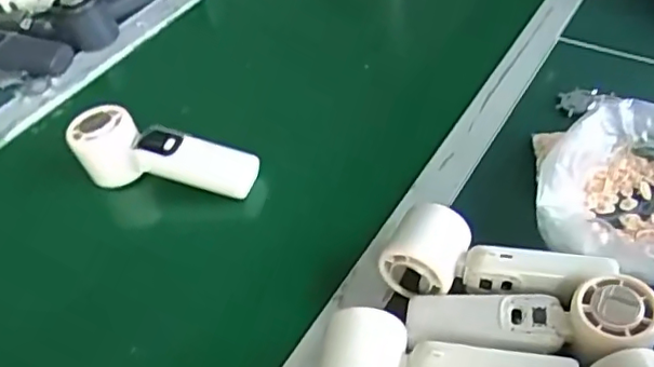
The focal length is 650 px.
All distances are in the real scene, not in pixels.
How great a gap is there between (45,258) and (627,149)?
0.525 m

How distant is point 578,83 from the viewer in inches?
25.37

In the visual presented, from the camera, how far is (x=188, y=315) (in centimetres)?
63.4

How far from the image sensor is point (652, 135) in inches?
20.82

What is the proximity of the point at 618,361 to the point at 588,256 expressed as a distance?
9.1 cm

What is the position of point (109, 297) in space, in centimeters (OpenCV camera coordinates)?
(-19.8, 10.6, 61.9)

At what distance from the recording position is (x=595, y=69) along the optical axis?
2.186 feet

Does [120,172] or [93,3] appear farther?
[93,3]

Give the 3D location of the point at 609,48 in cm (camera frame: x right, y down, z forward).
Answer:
(30.0, -14.5, 66.8)

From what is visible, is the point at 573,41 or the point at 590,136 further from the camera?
the point at 573,41

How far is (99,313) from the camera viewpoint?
609mm

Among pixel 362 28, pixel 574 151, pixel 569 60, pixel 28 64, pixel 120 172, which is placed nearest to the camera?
pixel 574 151

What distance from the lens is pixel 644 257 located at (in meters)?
0.443

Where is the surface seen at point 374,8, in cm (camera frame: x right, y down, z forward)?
(9.2, -33.2, 124.0)

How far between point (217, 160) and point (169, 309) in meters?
0.152

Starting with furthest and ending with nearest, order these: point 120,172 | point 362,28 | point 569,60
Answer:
point 362,28 → point 569,60 → point 120,172

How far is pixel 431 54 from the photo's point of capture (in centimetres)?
127.0

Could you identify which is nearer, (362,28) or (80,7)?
(80,7)

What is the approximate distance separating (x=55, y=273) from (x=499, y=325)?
404 mm

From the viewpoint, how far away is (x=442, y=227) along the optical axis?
1.595 feet

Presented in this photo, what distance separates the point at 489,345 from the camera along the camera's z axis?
0.420 metres

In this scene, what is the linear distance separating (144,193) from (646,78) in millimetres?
511

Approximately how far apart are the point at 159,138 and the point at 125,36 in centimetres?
26.1
